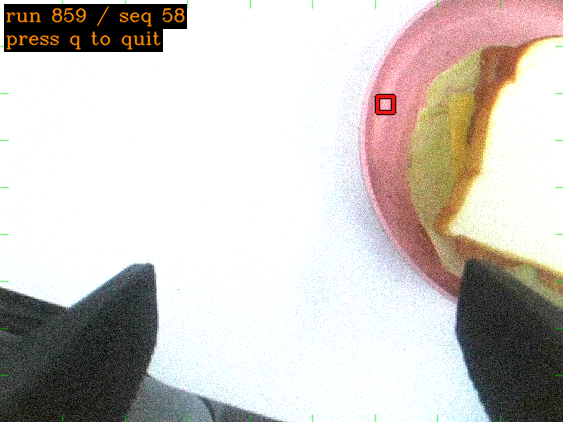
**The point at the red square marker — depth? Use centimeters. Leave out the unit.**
30.4

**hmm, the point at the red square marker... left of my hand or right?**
right

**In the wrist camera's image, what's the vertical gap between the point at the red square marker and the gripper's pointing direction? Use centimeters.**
up 0.4

